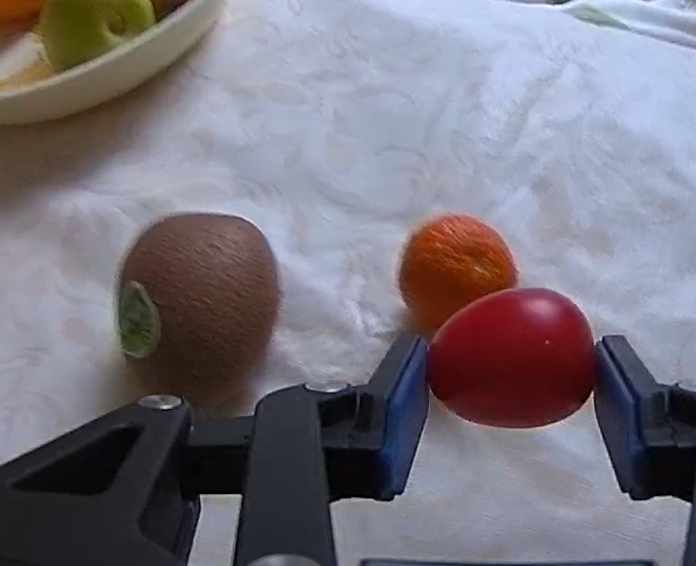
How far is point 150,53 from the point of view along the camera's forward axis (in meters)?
0.315

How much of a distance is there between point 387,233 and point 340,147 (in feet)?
0.164

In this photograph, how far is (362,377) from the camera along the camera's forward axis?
0.759 feet

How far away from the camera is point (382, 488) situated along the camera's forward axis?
10.2 centimetres

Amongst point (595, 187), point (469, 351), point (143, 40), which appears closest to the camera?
point (469, 351)

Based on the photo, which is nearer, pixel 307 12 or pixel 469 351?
pixel 469 351

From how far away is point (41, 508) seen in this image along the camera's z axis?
2.79 inches

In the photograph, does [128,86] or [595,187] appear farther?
[128,86]

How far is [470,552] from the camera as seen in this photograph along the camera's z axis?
0.193 m

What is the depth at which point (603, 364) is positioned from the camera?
0.123 m

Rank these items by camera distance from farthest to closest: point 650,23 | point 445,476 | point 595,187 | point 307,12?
point 650,23 > point 307,12 > point 595,187 > point 445,476

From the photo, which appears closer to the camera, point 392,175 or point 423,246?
point 423,246

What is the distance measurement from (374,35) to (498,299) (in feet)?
0.763

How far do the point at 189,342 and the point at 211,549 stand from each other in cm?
5.7

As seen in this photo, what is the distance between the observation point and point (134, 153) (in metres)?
0.314

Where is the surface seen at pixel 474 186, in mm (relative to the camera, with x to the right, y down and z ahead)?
(46, -35, 271)

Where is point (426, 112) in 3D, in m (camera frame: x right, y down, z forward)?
(0.031, -0.068, 0.299)

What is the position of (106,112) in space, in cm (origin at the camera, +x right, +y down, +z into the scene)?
(-11.4, -7.4, 33.6)

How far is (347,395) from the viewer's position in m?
0.111

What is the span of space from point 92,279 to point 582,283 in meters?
0.174

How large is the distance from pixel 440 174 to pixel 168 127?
12.4 centimetres

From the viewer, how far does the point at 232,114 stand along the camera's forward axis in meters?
0.320

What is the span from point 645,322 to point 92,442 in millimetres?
182
